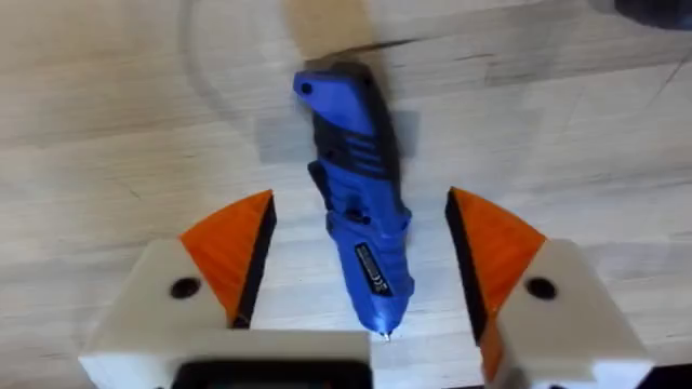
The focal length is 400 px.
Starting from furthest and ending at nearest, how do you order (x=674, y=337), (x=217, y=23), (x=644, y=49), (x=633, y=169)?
1. (x=674, y=337)
2. (x=633, y=169)
3. (x=644, y=49)
4. (x=217, y=23)

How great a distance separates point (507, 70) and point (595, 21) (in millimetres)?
56

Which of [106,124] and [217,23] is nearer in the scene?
[217,23]

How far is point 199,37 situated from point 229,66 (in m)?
0.022

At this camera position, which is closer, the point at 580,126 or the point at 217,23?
the point at 217,23

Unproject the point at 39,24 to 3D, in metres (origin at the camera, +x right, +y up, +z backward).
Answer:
(-0.175, 0.093, -0.222)

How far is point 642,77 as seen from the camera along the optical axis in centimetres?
25.7

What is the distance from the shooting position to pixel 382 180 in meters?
0.240

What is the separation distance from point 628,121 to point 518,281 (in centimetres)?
23.1

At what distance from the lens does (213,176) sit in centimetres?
27.4

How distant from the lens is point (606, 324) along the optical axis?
0.308 feet

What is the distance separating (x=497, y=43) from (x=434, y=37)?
0.131 ft

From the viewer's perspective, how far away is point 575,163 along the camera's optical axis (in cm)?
28.5

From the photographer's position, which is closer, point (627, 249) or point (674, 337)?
point (627, 249)

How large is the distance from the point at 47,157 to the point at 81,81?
0.202 feet

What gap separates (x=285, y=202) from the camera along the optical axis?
287 millimetres

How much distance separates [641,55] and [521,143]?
8.8 cm

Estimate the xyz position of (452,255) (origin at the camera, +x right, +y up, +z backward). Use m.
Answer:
(0.082, -0.054, -0.319)

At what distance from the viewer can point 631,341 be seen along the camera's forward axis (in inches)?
3.52

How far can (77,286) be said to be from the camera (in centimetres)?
31.3

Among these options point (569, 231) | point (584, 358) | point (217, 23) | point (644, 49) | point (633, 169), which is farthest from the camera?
point (569, 231)

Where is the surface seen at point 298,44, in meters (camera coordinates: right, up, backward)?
(-0.031, 0.086, -0.235)

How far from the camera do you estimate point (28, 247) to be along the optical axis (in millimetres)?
293
